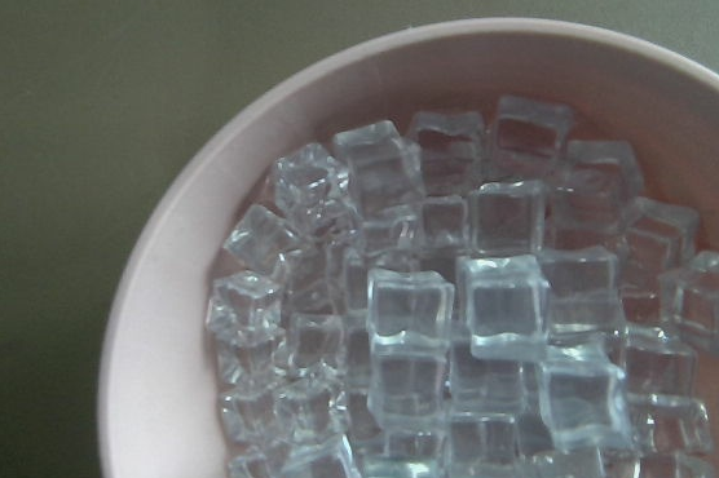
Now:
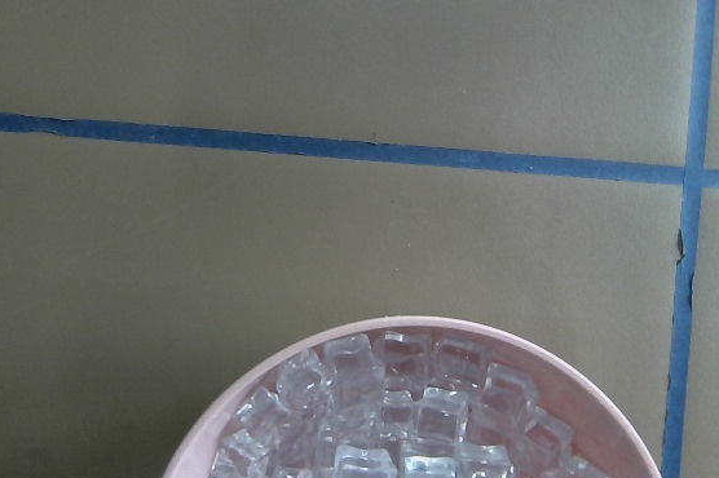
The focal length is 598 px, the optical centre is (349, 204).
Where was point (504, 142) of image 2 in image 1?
out of view
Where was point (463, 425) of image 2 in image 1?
[540, 225]
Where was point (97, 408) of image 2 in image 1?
[69, 286]
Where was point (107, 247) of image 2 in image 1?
[50, 81]
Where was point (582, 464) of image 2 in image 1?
[715, 260]
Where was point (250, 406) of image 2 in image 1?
[244, 233]
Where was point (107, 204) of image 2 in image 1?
[41, 26]
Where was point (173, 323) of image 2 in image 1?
[146, 168]
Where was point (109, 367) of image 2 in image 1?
[75, 233]
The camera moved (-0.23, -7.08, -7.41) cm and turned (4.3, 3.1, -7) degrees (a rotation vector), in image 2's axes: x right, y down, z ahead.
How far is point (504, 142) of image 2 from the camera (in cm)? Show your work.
In image 1: out of view, so can't triangulate
Depth by eye: about 32.2 cm
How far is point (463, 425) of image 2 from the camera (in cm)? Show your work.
In image 1: (540, 225)
Lens distortion: small
With the camera's turn undone = (540, 225) rotated by (-4.3, -3.1, 7) degrees = (500, 290)
Disparity in y = 290 - 425 = -135 px
Pixels from centre = 290 - 204 = 86 px
Depth = (focal length * move down - pixels from centre * move ahead) / disparity = (598 * (-7.08) - 86 * (-7.41)) / (-135) = (-4233.84 - (-637.26)) / (-135) = -3596.58 / (-135) = 26.6 cm
